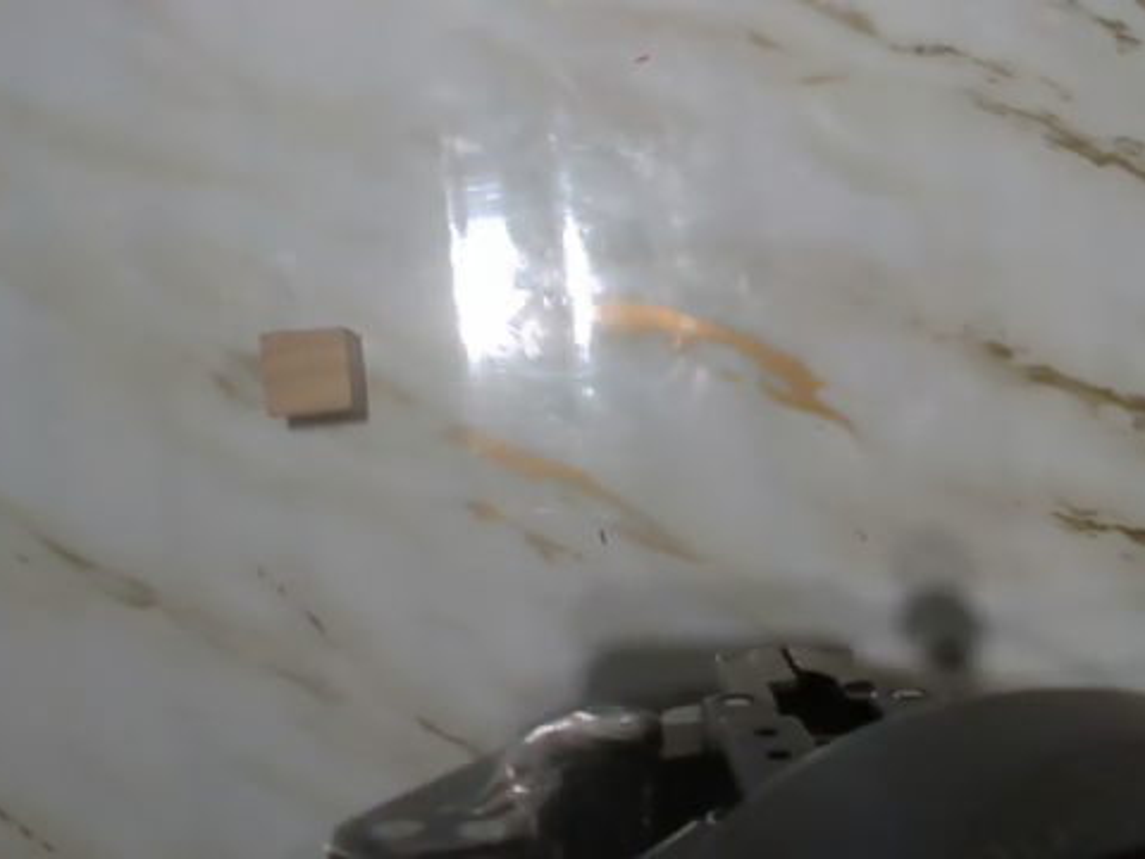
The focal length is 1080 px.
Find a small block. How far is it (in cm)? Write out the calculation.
Position in the image: (313, 359)
Edges: (265, 379), (363, 372)
Size in the image = sqrt((363 - 265)^2 + (379 - 372)^2) = 98 px
True size ≈ 3.4 cm
Distance = focal length * true size / size in the image = 1080 * 3.4 / 98 = 37.5 cm
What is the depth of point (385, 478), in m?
0.413
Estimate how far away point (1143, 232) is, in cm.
41.9
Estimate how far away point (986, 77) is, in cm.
41.8
